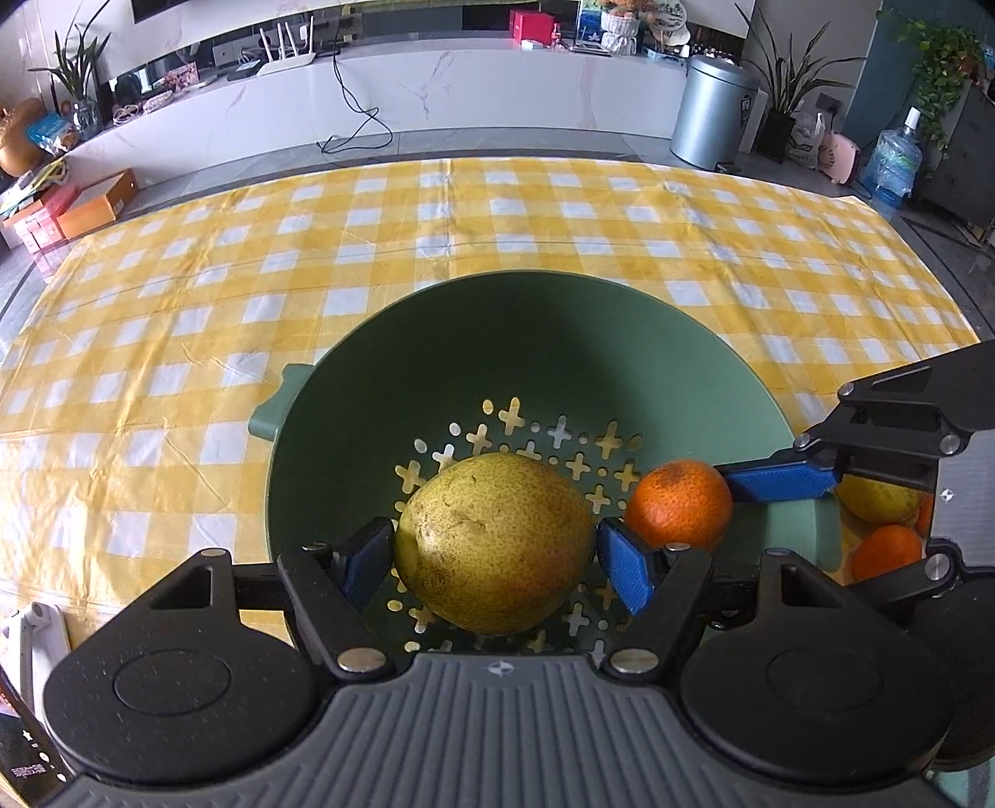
### Looking at the pear, would the white router have to come closer to the camera or go farther from it to end up there?
closer

### Image-space vertical direction of the white router relative to the green colander: up or down?
up

### Is the silver cylindrical bin at 714,112 positioned on the right or on the left of the long white marble console, as seen in the image?
right

### Is the green colander to the right of the white router or to the left of it, in the image?
right

